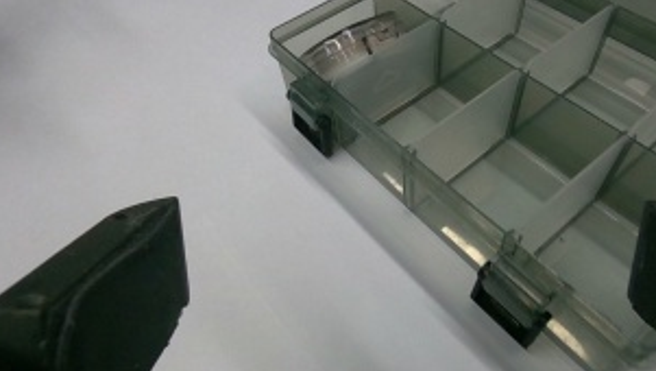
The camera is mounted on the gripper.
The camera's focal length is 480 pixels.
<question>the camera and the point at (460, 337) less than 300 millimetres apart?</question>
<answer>Yep</answer>
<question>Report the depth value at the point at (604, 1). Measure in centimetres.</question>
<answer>Its depth is about 20.6 centimetres.</answer>
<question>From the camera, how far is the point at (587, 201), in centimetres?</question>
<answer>18.2 centimetres or so.</answer>
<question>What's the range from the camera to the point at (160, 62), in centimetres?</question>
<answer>About 29.0 centimetres from the camera.</answer>
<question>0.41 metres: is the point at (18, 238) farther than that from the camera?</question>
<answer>Nope</answer>
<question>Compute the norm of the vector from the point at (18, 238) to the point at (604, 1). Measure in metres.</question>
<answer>roughly 0.287 metres</answer>
